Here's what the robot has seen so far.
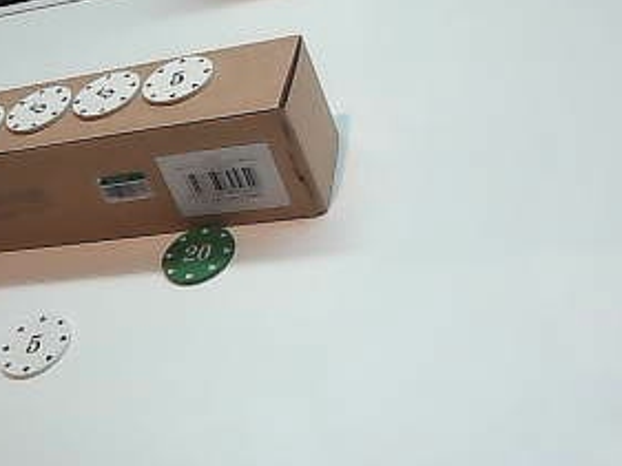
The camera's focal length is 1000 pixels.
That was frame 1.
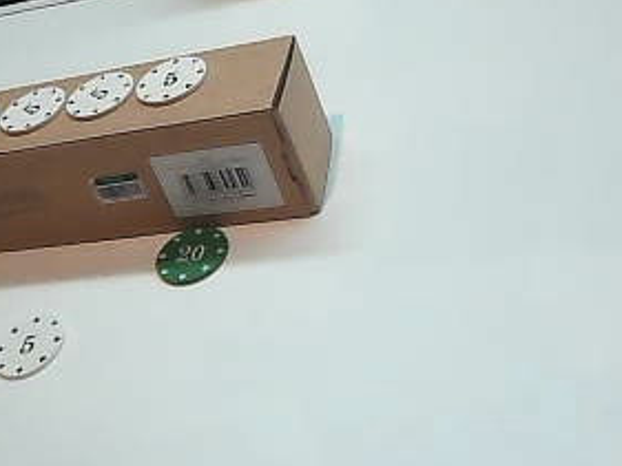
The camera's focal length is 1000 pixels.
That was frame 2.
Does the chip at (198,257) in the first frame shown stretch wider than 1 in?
yes

